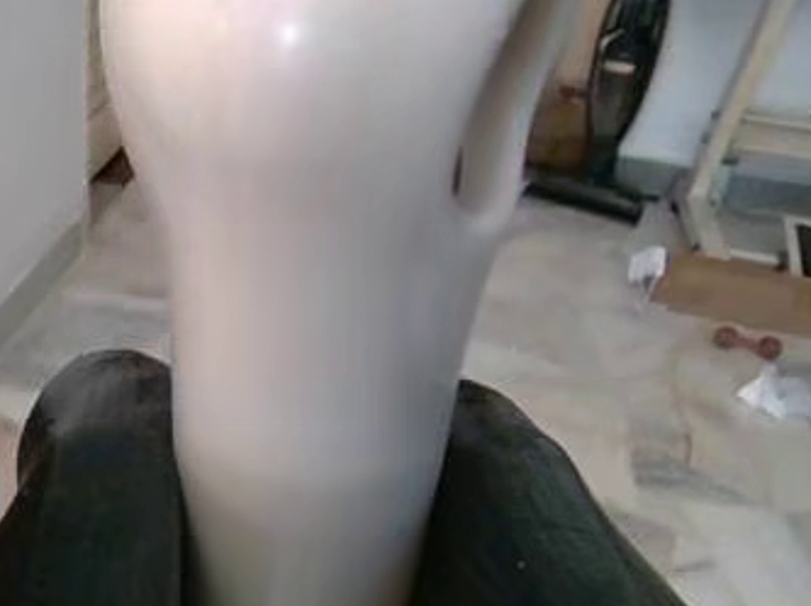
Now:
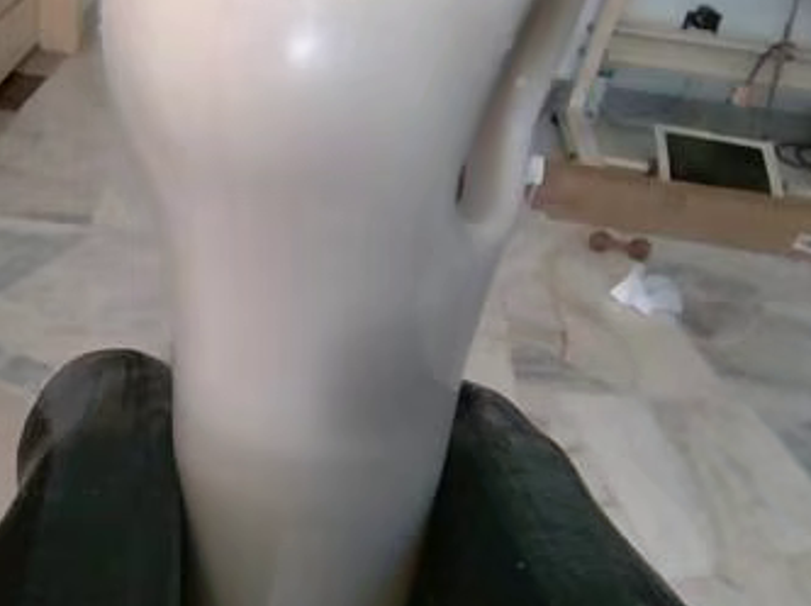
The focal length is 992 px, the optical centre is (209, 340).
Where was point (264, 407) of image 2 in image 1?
moved
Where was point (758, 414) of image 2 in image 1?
out of view
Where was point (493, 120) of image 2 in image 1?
on the gripper
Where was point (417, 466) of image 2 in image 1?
on the gripper
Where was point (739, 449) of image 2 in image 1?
out of view
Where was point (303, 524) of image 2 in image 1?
moved
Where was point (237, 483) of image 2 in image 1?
moved
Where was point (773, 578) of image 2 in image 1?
out of view
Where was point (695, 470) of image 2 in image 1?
out of view
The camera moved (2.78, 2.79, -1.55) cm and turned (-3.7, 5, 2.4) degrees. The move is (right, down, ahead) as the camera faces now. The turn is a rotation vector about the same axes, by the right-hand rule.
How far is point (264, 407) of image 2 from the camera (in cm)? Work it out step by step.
Same point in image 1: it moved, so can't triangulate
Estimated depth ≈ 6.6 cm
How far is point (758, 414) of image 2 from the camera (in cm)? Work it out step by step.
Same point in image 1: out of view, so can't triangulate
Estimated depth ≈ 132.5 cm
